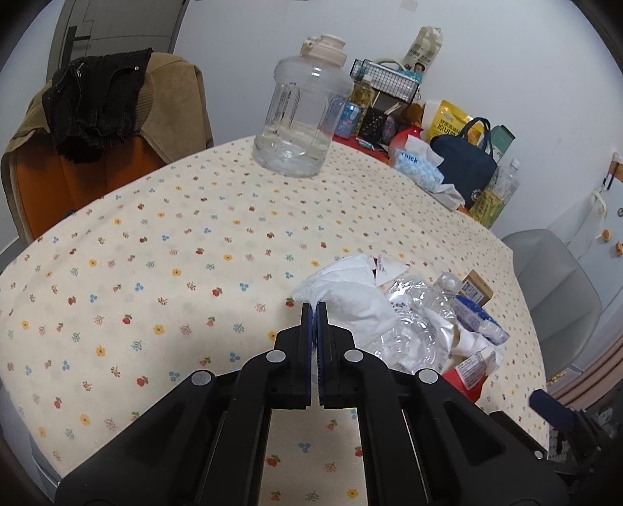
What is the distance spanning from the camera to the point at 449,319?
17.0cm

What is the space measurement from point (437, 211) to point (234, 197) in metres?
0.431

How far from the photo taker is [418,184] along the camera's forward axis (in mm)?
553

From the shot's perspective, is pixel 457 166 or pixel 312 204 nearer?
pixel 312 204

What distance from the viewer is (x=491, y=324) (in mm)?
178

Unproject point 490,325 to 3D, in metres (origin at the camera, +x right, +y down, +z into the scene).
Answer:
(0.175, 0.075, 0.178)

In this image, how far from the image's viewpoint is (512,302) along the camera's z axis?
32.1cm

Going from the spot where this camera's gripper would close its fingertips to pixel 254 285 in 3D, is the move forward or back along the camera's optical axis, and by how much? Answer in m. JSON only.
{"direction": "forward", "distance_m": 0.055}

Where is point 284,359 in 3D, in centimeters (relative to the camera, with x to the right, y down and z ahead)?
(-0.9, 3.8, 7.6)

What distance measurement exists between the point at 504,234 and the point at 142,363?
53.06 inches

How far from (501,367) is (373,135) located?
2.678 feet

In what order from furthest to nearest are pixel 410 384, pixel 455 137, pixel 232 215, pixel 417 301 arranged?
pixel 455 137
pixel 232 215
pixel 417 301
pixel 410 384

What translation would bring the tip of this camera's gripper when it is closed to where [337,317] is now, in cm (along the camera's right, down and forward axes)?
(1.5, 0.4, 0.0)

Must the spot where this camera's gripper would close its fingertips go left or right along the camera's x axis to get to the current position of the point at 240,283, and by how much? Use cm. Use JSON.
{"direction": "left", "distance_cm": 5.6}

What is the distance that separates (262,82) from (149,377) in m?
1.233

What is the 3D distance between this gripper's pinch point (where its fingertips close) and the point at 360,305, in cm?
2.8

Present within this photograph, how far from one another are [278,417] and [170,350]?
0.079 m

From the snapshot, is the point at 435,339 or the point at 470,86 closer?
the point at 435,339

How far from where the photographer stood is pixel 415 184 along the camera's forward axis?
54.7cm

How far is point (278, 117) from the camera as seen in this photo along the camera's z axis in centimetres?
30.1

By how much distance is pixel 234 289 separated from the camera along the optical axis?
17.6 cm

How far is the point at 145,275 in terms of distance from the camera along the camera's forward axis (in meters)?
0.152

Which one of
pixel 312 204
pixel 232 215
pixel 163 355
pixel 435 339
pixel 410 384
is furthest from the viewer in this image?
pixel 312 204

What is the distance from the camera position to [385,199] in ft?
1.329

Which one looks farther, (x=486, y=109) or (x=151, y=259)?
(x=486, y=109)

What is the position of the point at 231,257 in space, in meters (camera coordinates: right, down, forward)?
(-0.069, 0.007, 0.200)
